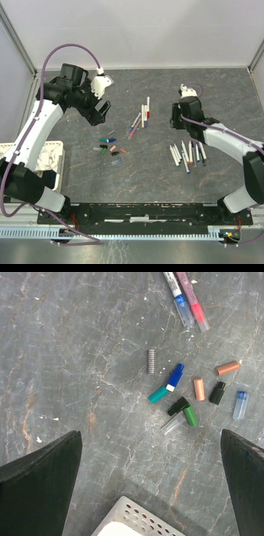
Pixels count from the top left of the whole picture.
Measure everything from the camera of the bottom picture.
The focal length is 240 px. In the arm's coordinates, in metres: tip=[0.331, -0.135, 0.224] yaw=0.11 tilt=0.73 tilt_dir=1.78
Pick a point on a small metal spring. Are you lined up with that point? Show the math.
Small metal spring: pixel (151, 360)
Where the gripper would land if it went straight down: (163, 395)
Offset right in the image ≈ -0.015 m
Offset up in the image ≈ 0.051 m
Image right, in the arm's axes = (cos(yaw), sin(yaw)) = (cos(0.11), sin(0.11)) = (0.994, 0.110)
Image up, in the arm's axes = (-sin(yaw), cos(yaw)) = (-0.110, 0.994)
Move = offset right · image right + offset up · image up = -0.015 · (0.994, 0.110) + 0.051 · (-0.110, 0.994) = (-0.021, 0.049) m
New position = tip + move = (0.331, -0.135) + (-0.021, 0.049) = (0.310, -0.086) m
Length of the move = √((-0.021)² + 0.049²) = 0.053 m
Lined up (within 0.02 m)? 0.053 ≥ 0.02, so no
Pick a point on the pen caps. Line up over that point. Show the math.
Pen caps: pixel (199, 389)
Where the gripper would land if it went straight down: (163, 395)
Offset right in the image ≈ 0.052 m
Offset up in the image ≈ 0.008 m
Image right, in the arm's axes = (cos(yaw), sin(yaw)) = (cos(0.11), sin(0.11)) = (0.994, 0.110)
Image up, in the arm's axes = (-sin(yaw), cos(yaw)) = (-0.110, 0.994)
Move = offset right · image right + offset up · image up = 0.052 · (0.994, 0.110) + 0.008 · (-0.110, 0.994) = (0.051, 0.014) m
New position = tip + move = (0.331, -0.135) + (0.051, 0.014) = (0.382, -0.121) m
Length of the move = √(0.051² + 0.014²) = 0.053 m
Lined up to begin with (within 0.02 m)? 0.053 ≥ 0.02, so no
